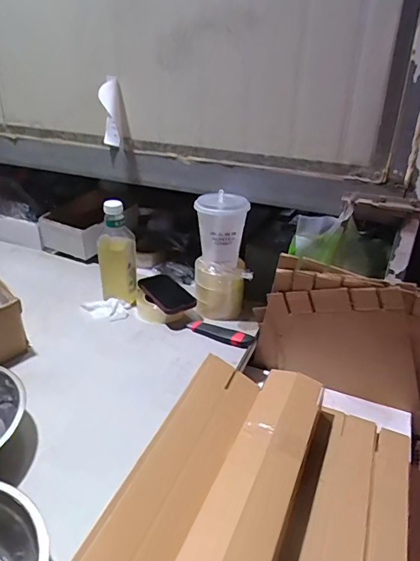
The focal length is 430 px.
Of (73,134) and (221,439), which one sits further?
(73,134)

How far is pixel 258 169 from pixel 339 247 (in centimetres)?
24.9

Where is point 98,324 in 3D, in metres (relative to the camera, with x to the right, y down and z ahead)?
(-0.253, 0.098, 0.971)

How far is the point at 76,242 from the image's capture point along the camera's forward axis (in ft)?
4.029

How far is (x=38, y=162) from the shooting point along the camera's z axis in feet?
4.004

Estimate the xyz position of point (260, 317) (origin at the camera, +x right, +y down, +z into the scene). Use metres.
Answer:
(0.114, 0.083, 0.962)

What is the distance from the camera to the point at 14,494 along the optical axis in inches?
20.64

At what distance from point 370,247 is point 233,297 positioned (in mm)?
327

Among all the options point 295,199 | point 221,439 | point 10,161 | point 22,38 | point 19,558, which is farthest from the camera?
point 10,161

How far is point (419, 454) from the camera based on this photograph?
0.861 m

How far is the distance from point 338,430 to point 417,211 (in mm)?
443

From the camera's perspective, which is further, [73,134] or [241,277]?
[73,134]

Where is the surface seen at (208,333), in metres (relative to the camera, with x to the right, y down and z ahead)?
(-0.003, 0.116, 0.939)

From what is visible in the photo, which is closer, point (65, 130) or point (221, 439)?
point (221, 439)

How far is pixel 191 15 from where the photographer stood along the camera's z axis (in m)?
0.872

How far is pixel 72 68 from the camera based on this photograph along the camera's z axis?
110.6 centimetres

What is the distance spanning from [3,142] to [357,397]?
1146 millimetres

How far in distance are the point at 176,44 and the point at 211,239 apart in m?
0.434

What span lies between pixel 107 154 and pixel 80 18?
0.314 m

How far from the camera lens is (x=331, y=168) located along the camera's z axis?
0.878 m

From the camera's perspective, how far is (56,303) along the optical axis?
1095 millimetres

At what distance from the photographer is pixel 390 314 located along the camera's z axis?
79.3 cm

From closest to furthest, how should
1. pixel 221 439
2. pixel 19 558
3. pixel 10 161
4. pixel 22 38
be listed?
pixel 19 558
pixel 221 439
pixel 22 38
pixel 10 161
